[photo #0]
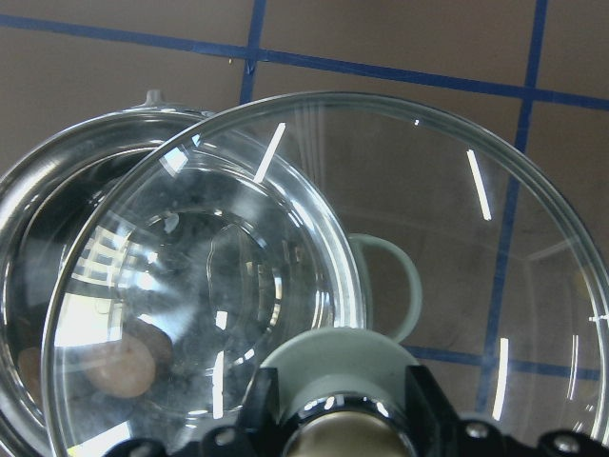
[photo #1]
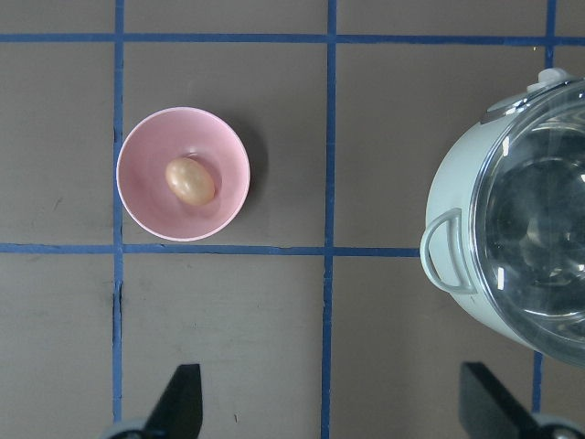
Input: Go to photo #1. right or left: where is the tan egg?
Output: left
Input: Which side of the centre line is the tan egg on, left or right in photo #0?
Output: left
